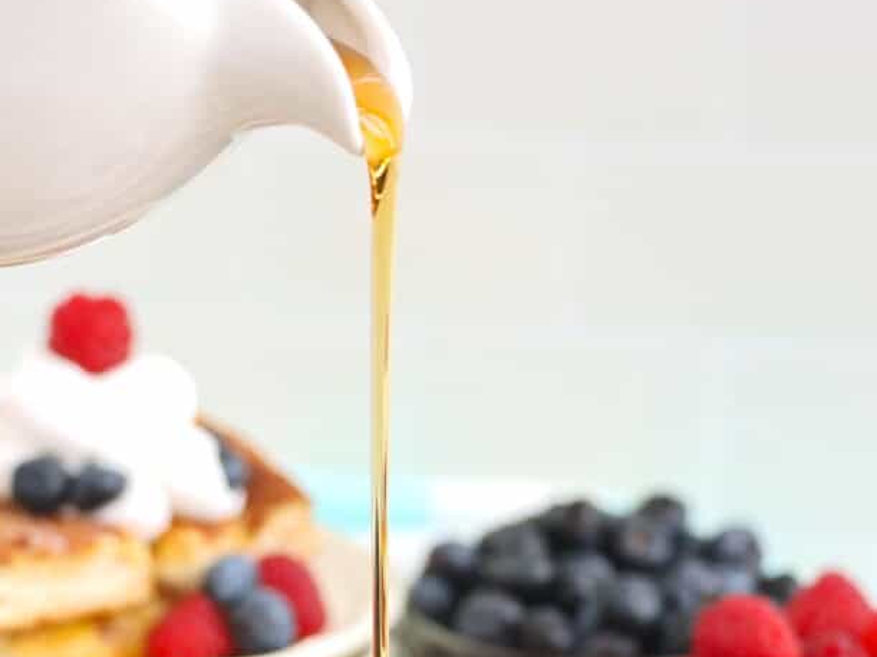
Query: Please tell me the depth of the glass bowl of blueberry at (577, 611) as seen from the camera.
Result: 84.5 centimeters
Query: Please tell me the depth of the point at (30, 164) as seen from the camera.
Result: 52.1 centimeters
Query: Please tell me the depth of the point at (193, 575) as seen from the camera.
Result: 82.8 centimeters
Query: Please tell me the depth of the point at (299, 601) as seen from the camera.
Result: 82.3 centimeters
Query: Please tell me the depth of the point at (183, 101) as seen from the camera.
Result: 52.3 centimeters
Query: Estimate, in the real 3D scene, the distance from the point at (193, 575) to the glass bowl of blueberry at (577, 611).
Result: 11.0 centimeters
